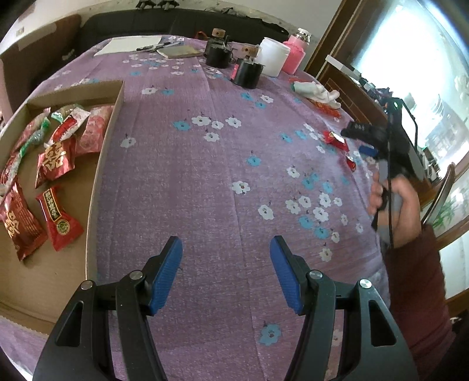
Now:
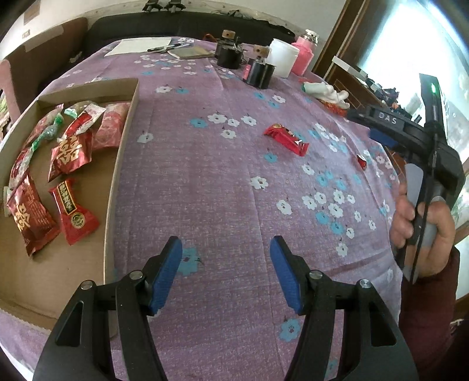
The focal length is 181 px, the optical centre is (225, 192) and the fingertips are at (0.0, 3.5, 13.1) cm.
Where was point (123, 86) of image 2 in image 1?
[108, 88]
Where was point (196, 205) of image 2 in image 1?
[175, 211]
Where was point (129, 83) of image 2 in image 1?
[114, 85]
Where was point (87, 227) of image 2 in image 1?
[71, 234]
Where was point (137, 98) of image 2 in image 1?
[122, 100]
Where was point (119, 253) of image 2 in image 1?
[102, 258]
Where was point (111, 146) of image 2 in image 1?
[94, 152]
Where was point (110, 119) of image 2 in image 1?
[94, 124]
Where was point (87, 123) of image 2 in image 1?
[72, 128]
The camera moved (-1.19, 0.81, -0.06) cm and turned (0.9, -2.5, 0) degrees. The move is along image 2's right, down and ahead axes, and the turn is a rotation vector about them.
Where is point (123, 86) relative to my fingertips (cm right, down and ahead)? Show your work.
In image 1: (108, 88)
Lens distortion: too large to triangulate
Depth by eye ≈ 19.9 cm
Right of the camera ≈ -14.9 cm
Down from the camera ≈ -15.4 cm
Offset = (right, down, depth) - fingertips = (-14.9, -15.4, 19.9) - (0.0, 3.5, 13.1) = (-14.9, -18.9, 6.8) cm
Between the fingers? no
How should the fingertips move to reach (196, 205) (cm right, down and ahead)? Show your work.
In image 1: (175, 211)
Lens distortion: too large to triangulate
Depth by eye ≈ 16.4 cm
Right of the camera = (x - centre x) · depth / focal length = (196 - 225) · 16.4 / 181 = -2.6 cm
Down from the camera = (y - centre y) · depth / focal length = (205 - 192) · 16.4 / 181 = 1.2 cm
Offset = (right, down, depth) - fingertips = (-2.6, 1.2, 16.4) - (0.0, 3.5, 13.1) = (-2.6, -2.3, 3.3) cm
Between the fingers? no
